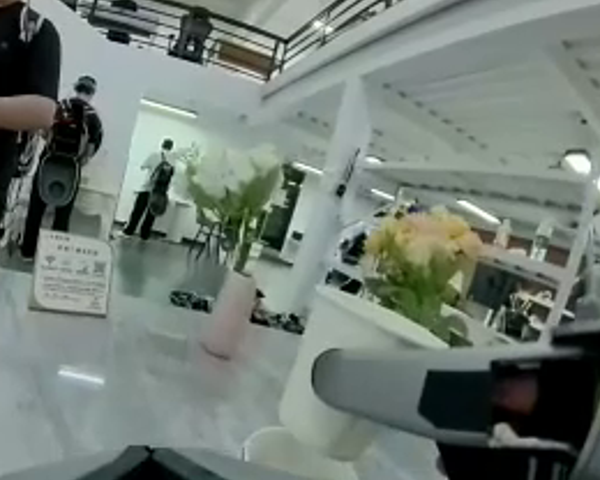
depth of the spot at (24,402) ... 8 inches
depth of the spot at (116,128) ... 121 inches
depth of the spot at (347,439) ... 6 inches
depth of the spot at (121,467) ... 3 inches
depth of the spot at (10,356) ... 10 inches
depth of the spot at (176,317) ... 22 inches
